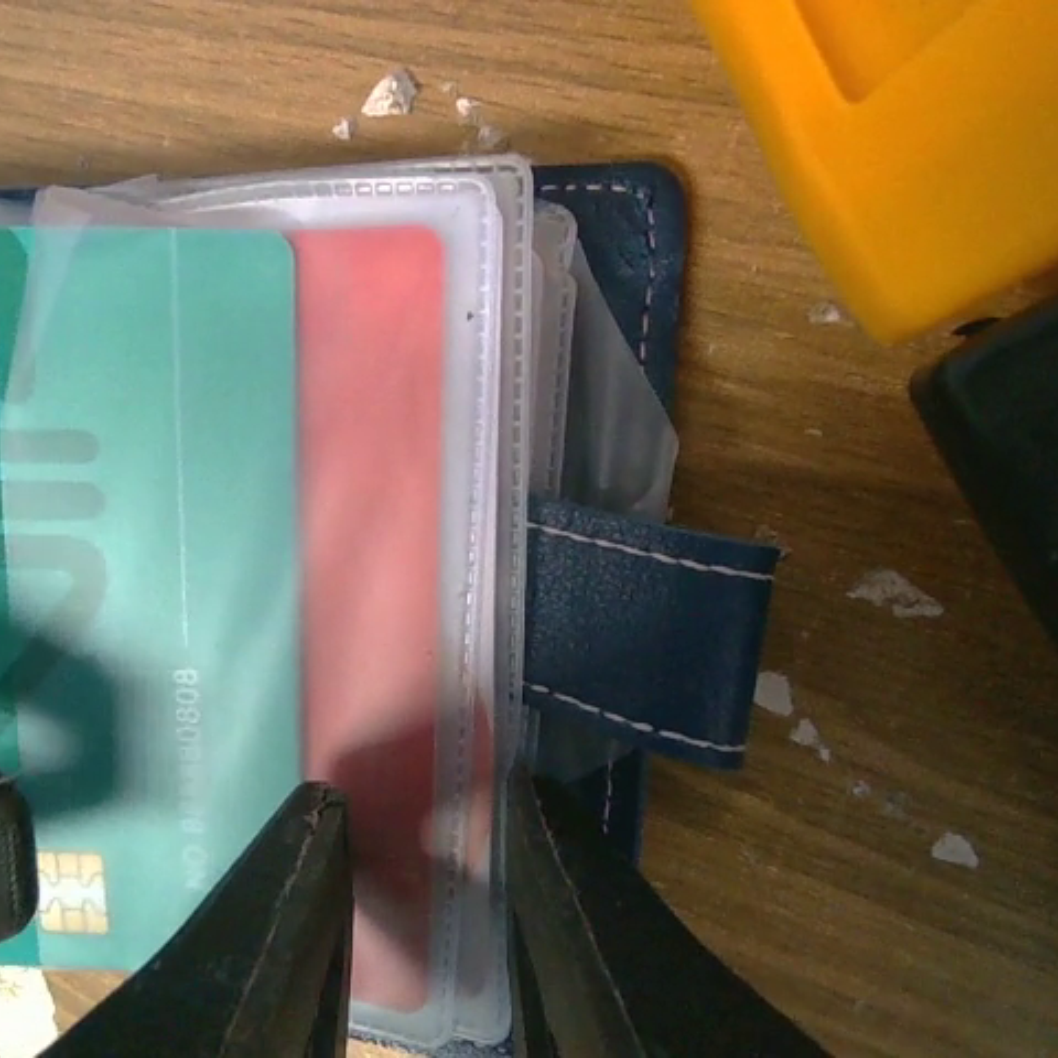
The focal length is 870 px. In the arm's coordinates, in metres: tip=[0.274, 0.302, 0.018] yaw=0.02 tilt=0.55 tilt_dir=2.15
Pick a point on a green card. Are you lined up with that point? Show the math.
Green card: pixel (38, 424)
Where the gripper would land: (431, 828)
Gap right in the image ≈ -0.036 m
Gap up in the image ≈ 0.045 m
Image right, in the arm's axes = (cos(yaw), sin(yaw)) = (cos(0.02), sin(0.02)) = (1.000, 0.020)
Image up, in the arm's axes = (-sin(yaw), cos(yaw)) = (-0.020, 1.000)
Move = gap right × image right + gap up × image up = -0.036 × (1.000, 0.020) + 0.045 × (-0.020, 1.000) = (-0.037, 0.044) m
New position = tip + move = (0.274, 0.302) + (-0.037, 0.044) = (0.237, 0.346) m
Distance to move = √((-0.037)² + 0.044²) = 0.057 m
Lined up (within 0.02 m)? 0.057 ≥ 0.02, so no
